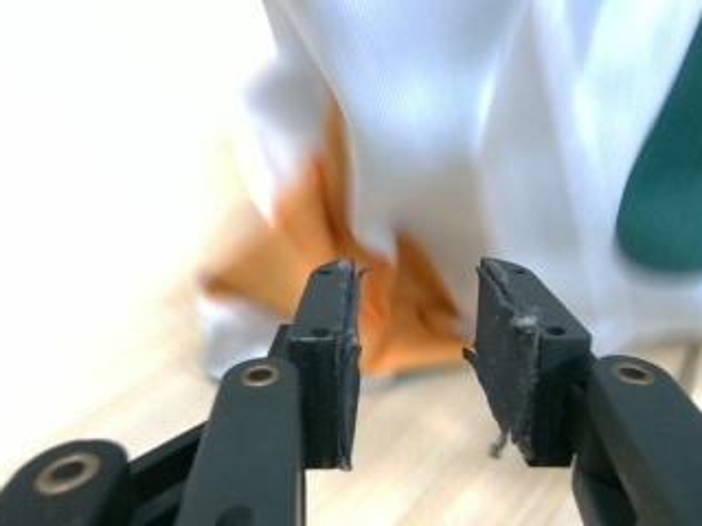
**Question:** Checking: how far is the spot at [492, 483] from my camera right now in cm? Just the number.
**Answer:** 19

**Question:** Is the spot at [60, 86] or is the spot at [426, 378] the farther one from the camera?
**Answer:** spot at [60, 86]

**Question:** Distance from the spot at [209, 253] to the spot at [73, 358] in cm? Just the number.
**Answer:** 8

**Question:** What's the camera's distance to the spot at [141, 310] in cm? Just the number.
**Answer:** 22

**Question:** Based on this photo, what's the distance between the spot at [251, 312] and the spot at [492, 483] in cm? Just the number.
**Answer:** 13

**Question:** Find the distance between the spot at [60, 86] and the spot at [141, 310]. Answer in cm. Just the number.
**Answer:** 19

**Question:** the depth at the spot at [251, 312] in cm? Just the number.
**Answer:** 23

